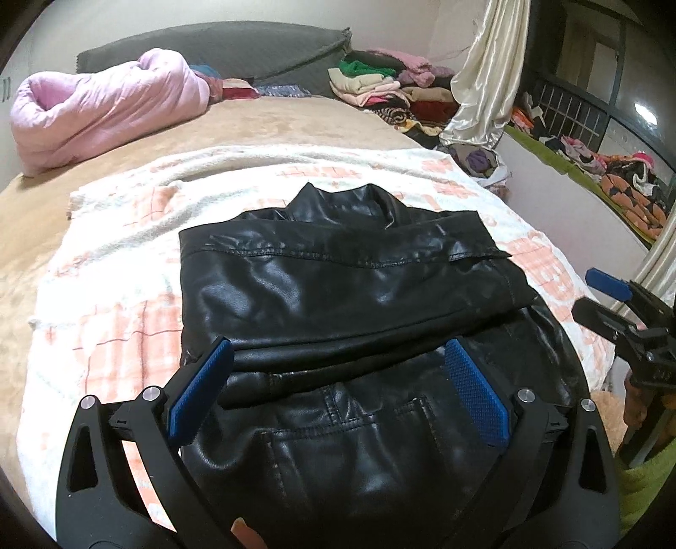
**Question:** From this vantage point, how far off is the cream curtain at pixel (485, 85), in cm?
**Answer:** ~128.4 cm

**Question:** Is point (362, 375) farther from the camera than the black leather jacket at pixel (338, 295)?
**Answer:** no

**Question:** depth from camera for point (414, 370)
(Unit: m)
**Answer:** ~0.211 m

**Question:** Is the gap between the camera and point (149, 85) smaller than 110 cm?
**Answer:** yes

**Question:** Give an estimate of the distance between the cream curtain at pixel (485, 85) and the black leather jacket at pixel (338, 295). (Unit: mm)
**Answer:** ~1994 mm

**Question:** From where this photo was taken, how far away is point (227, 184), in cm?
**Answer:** ~41.4 cm

